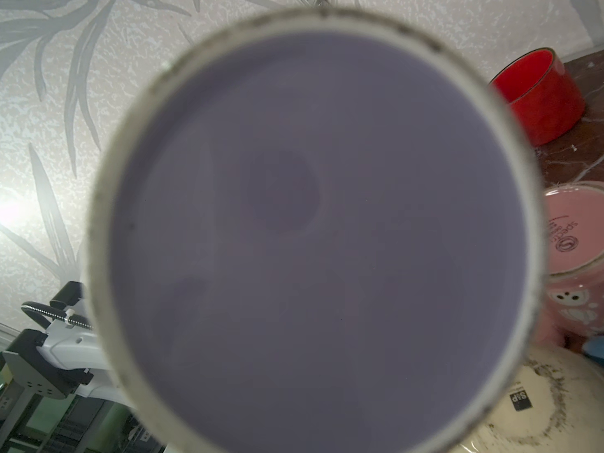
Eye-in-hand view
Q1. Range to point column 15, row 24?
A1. That's 55.5 centimetres.

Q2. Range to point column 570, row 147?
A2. That's 35.8 centimetres.

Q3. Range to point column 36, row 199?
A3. That's 61.1 centimetres.

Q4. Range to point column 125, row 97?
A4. That's 62.5 centimetres.

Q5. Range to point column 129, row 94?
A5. That's 62.6 centimetres.

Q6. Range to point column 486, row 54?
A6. That's 55.4 centimetres.

